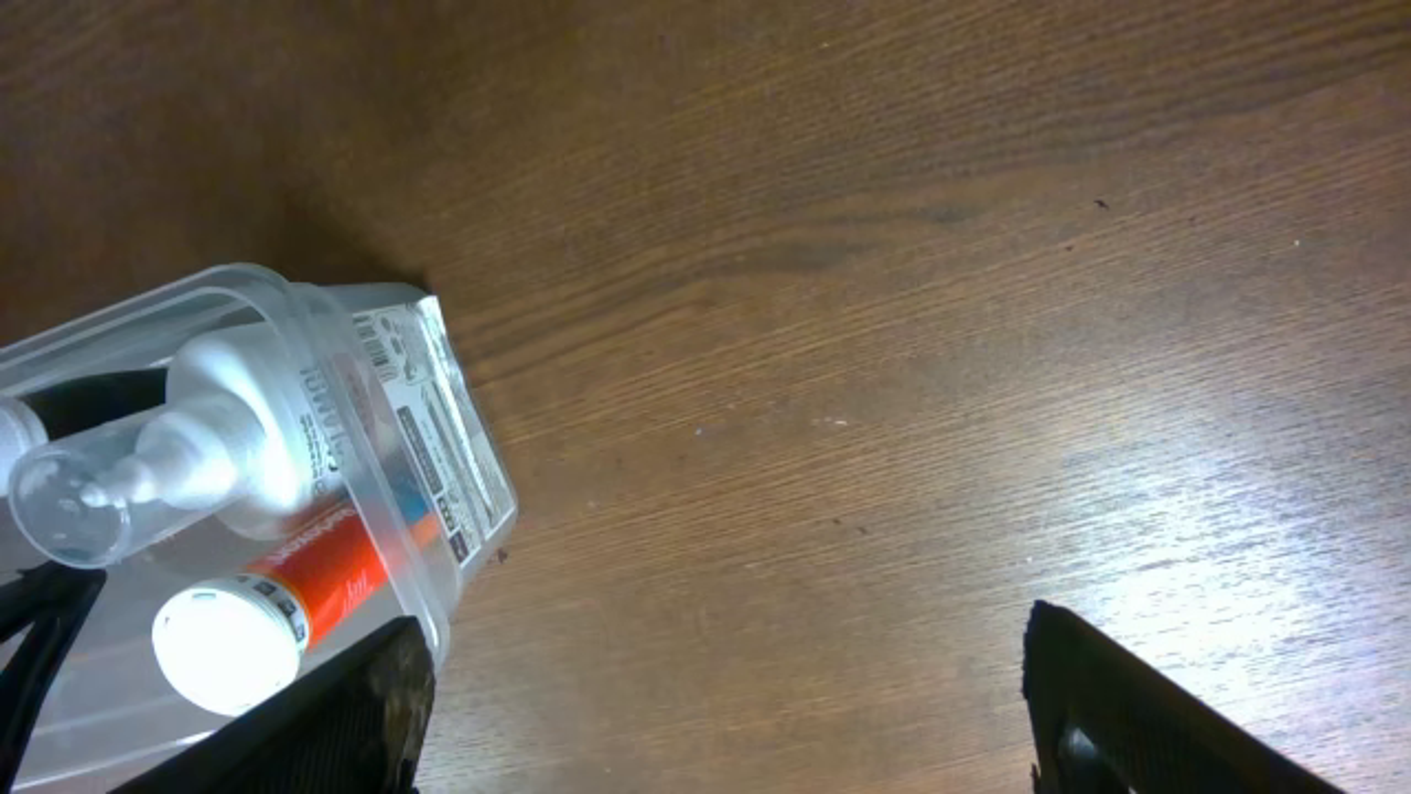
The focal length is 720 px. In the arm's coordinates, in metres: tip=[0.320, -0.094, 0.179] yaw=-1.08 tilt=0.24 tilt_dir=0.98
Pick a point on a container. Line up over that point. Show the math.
Container: pixel (120, 724)
Spot straight below the gripper: (758, 382)
Offset right in the image ~ -0.323 m
Offset up in the image ~ -0.190 m
Image right, in the arm's axes = (cos(yaw), sin(yaw)) = (cos(-1.08), sin(-1.08)) = (0.471, -0.882)
Image up, in the arm's axes = (-sin(yaw), cos(yaw)) = (0.882, 0.471)
Move = offset right * image right + offset up * image up = -0.323 * (0.471, -0.882) + (-0.190) * (0.882, 0.471) = (-0.320, 0.195) m
Target = tip + move = (0.320, -0.094) + (-0.320, 0.195) = (0.000, 0.101) m
Length of the move = sqrt((-0.320)**2 + 0.195**2) = 0.375 m
Already lined up (within 0.02 m)? 0.375 >= 0.02, so no
